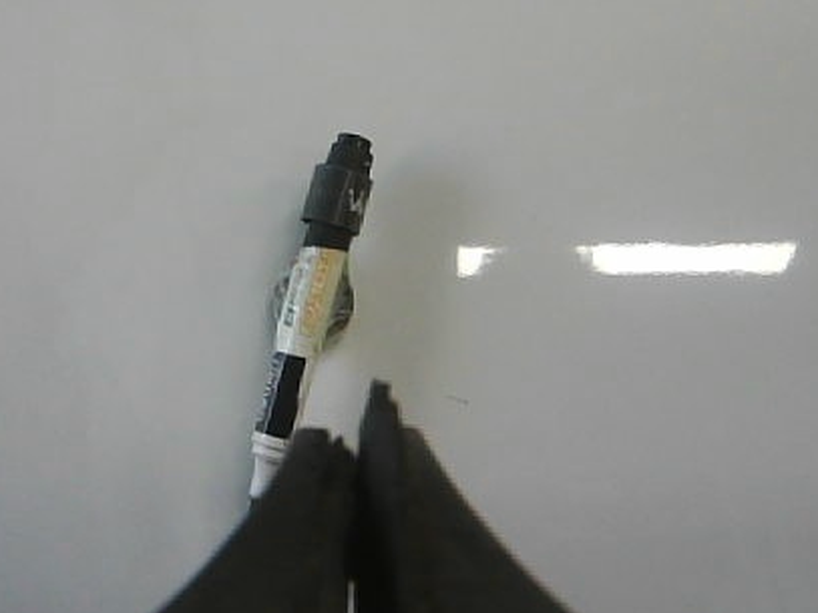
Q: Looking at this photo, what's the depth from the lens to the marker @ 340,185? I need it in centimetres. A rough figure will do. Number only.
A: 34
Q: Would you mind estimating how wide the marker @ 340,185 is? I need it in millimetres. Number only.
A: 18
